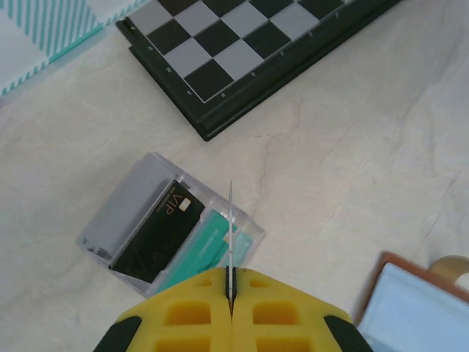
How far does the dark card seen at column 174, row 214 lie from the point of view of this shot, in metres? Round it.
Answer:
About 0.25m.
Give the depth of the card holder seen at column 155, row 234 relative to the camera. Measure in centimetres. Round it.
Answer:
Close to 24cm.
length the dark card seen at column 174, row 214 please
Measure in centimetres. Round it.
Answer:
About 8cm, I think.
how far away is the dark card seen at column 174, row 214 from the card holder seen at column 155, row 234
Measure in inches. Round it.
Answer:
It comes to 1in.
